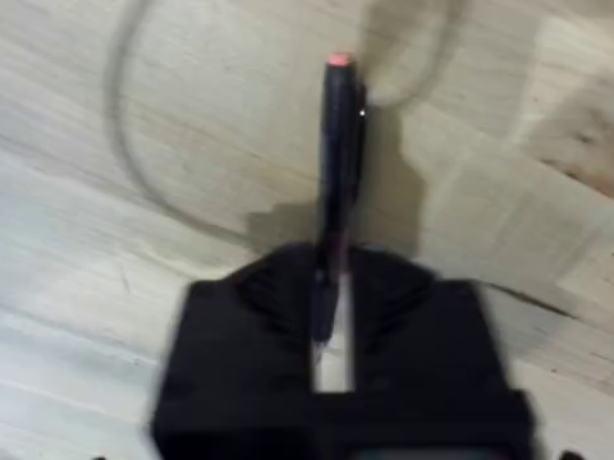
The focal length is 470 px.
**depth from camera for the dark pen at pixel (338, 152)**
About 187 mm

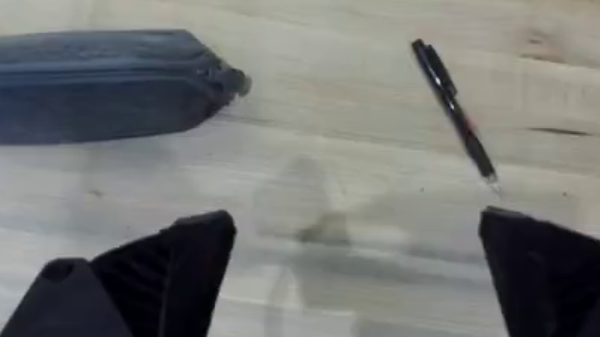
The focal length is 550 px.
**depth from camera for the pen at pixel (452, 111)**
About 446 mm

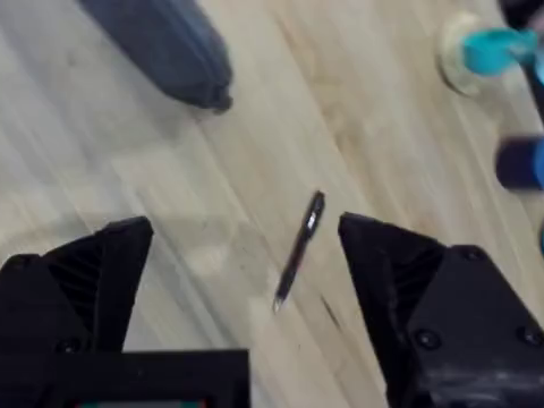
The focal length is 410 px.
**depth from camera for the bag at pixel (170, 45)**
About 340 mm

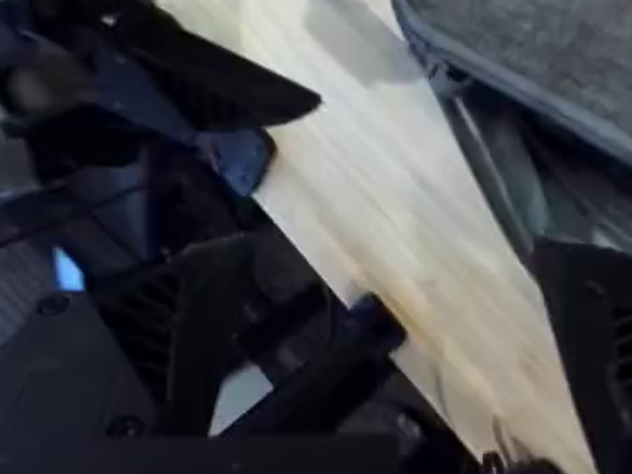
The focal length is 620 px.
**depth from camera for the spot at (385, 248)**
About 442 mm

